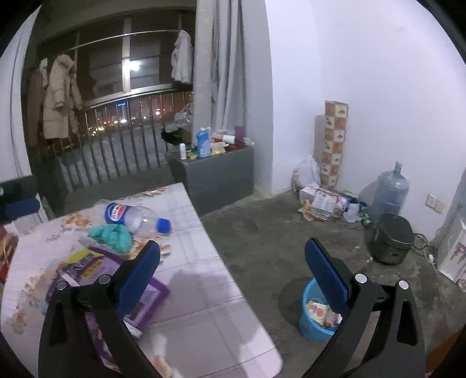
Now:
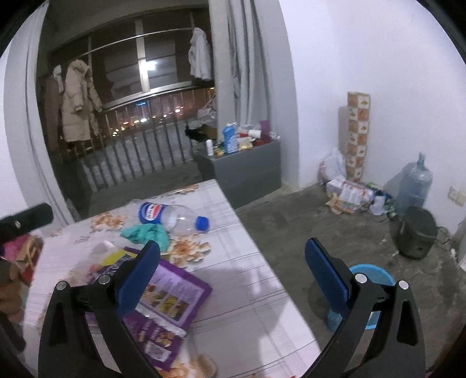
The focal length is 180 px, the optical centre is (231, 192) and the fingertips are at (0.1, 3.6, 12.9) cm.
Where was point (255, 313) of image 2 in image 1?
[212, 317]
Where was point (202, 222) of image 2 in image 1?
[164, 224]
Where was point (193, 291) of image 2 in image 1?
[149, 292]
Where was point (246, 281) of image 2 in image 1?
[203, 284]
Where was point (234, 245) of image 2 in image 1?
[194, 248]
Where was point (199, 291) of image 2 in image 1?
[155, 292]
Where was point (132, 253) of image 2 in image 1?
[95, 252]
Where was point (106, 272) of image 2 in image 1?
[70, 270]
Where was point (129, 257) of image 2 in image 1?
[92, 256]
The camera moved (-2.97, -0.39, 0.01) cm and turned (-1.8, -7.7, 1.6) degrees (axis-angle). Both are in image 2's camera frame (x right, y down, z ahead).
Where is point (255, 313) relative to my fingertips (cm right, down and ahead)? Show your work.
In image 1: (212, 317)
Lens distortion: too large to triangulate
Estimated depth ≈ 21.6 cm
Right of the camera ≈ 3.6 cm
Down from the camera ≈ 17.6 cm
From the fingertips = (right, down, depth) − fingertips = (3.6, 17.6, 21.6) − (0.1, 3.6, 12.9) = (3.5, 14.0, 8.7) cm
Between the fingers? no
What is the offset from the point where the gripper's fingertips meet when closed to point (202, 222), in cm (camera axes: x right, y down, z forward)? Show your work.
In image 1: (164, 224)
Lens distortion: too large to triangulate
Estimated depth ≈ 36.5 cm
Right of the camera = (x − centre x) × depth ÷ focal length = (202 − 231) × 36.5 ÷ 180 = -5.9 cm
Down from the camera = (y − centre y) × depth ÷ focal length = (222 − 192) × 36.5 ÷ 180 = 6.1 cm
From the fingertips = (right, down, depth) − fingertips = (-5.9, 6.1, 36.5) − (0.1, 3.6, 12.9) = (-6.0, 2.5, 23.6) cm
Between the fingers? no
